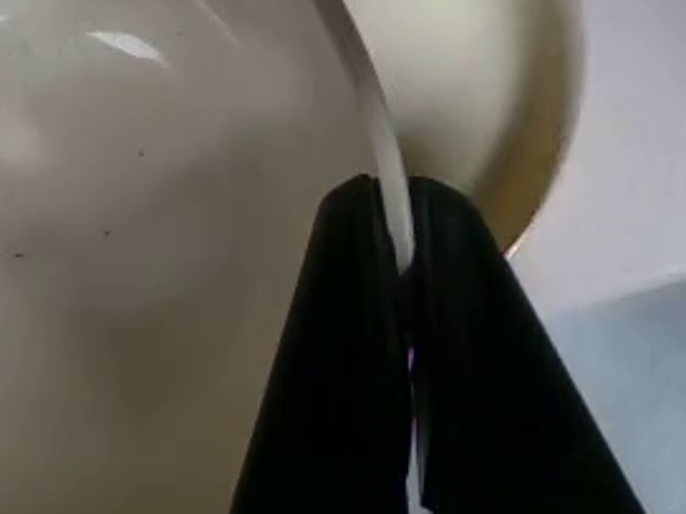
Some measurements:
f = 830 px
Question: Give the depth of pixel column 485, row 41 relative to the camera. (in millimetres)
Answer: Roughly 236 mm from the viewpoint.

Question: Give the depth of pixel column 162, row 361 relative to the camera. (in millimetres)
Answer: Roughly 175 mm from the viewpoint.

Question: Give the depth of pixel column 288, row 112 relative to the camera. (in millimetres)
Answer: Roughly 151 mm from the viewpoint.

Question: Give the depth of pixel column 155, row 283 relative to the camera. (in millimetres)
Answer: Roughly 174 mm from the viewpoint.

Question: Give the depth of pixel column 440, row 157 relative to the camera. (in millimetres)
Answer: Roughly 243 mm from the viewpoint.

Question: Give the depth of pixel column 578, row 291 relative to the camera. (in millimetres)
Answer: Roughly 225 mm from the viewpoint.

